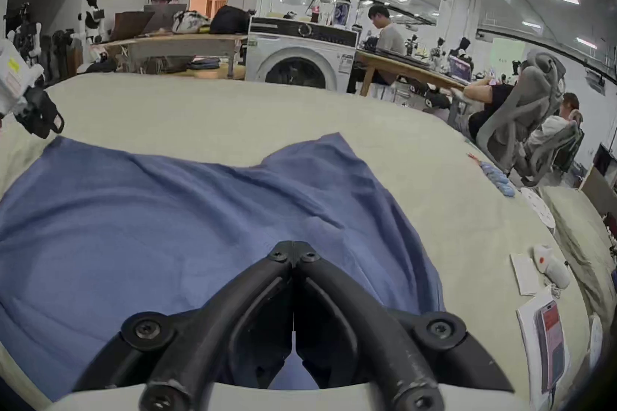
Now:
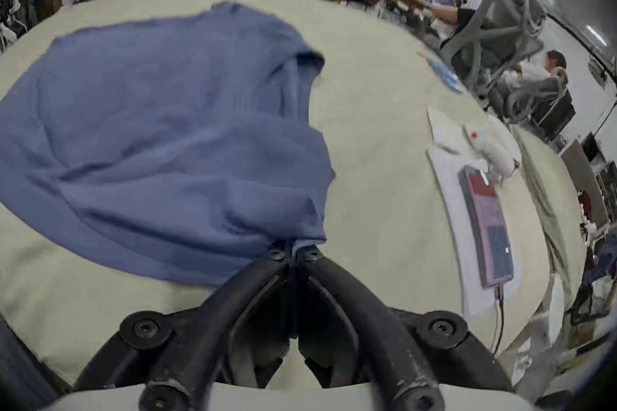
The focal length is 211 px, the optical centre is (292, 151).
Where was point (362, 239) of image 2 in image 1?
out of view
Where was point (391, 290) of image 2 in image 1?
out of view
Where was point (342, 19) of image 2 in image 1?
[392, 126]
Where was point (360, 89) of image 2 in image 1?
[462, 260]
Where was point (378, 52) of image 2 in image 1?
[447, 177]
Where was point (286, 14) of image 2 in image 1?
[342, 131]
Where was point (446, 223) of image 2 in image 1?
out of view
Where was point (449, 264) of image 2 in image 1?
out of view
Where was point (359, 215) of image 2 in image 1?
out of view
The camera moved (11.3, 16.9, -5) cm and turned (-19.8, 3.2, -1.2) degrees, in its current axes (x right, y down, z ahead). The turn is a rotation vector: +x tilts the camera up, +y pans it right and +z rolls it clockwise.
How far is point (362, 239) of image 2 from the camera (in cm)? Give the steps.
Match in image 1: out of view, so can't triangulate
Depth ≈ 15.6 cm
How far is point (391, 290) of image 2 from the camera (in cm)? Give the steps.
Match in image 1: out of view, so can't triangulate
Depth ≈ 13.1 cm
